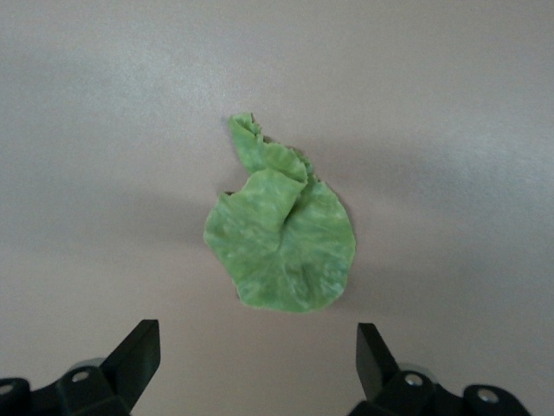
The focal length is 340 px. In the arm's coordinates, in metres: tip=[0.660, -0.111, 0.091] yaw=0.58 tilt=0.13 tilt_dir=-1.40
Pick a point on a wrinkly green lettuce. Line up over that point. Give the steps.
Wrinkly green lettuce: pixel (280, 233)
Spot straight below the gripper: (272, 268)
Error right in the image ≈ 0.006 m
Error up in the image ≈ 0.028 m
Image right, in the arm's axes = (cos(yaw), sin(yaw)) = (cos(0.58), sin(0.58)) = (0.836, 0.548)
Image up, in the arm's axes = (-sin(yaw), cos(yaw)) = (-0.548, 0.836)
Move = error right × image right + error up × image up = 0.006 × (0.836, 0.548) + 0.028 × (-0.548, 0.836) = (-0.010, 0.027) m
Goal = tip + move = (0.660, -0.111) + (-0.010, 0.027) = (0.650, -0.084) m
Length of the move = √((-0.010)² + 0.027²) = 0.029 m
Lined up before moving (within 0.02 m)? 0.029 ≥ 0.02, so no
